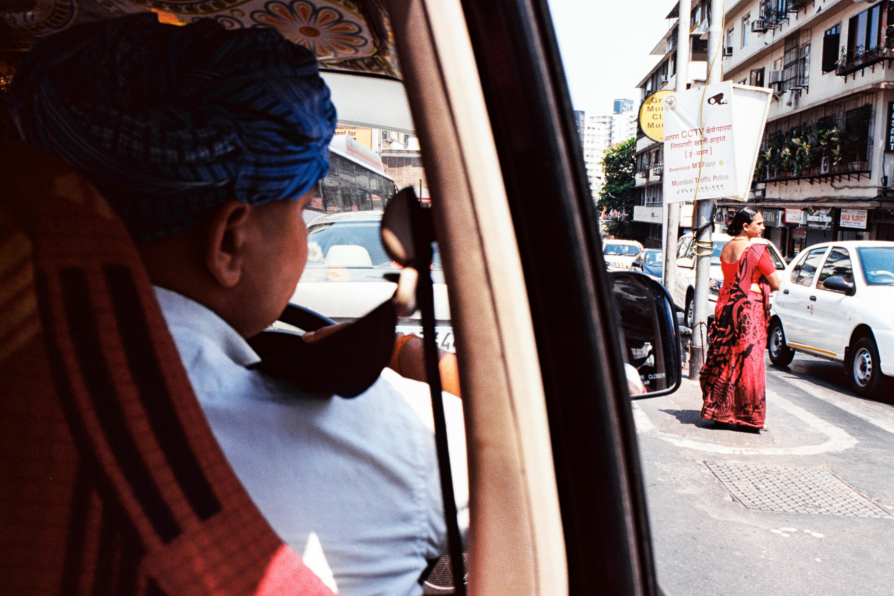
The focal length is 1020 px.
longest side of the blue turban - 0.28 m
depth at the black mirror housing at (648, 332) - 1.13 m
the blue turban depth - 0.87 m
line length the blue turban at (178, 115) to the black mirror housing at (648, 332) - 0.57 m
